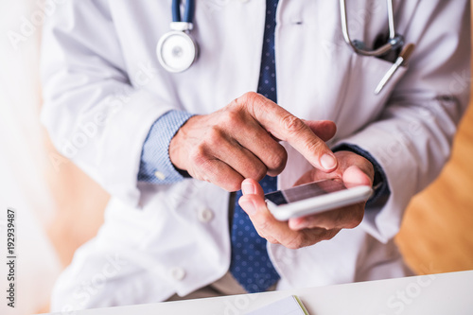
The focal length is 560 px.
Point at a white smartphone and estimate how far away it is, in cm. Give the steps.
Position in the image: (314, 199)
Endpoints: (268, 205), (372, 189)
Size in pixels = √((372 - 268)² + (205 - 189)²) = 105 px
Actual size ≈ 9.9 cm
Depth = focal length × actual size / size in pixels = 560 × 9.9 / 105 = 52.8 cm
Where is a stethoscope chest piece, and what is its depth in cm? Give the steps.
Position in the image: (177, 50)
Endpoints: (176, 72), (178, 27)
Size in pixels = √((178 - 176)² + (72 - 27)²) = 45 px
Actual size ≈ 5.3 cm
Depth = focal length × actual size / size in pixels = 560 × 5.3 / 45 = 66.0 cm
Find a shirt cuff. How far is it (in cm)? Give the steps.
Position in the image: (161, 149)
Endpoints: (152, 183), (173, 110)
Size in pixels = √((173 - 152)² + (183 - 110)²) = 76 px
Actual size ≈ 9.4 cm
Depth = focal length × actual size / size in pixels = 560 × 9.4 / 76 = 69.3 cm
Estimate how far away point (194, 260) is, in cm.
77.7
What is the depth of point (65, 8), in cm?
70.2
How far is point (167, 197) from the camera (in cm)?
76.6
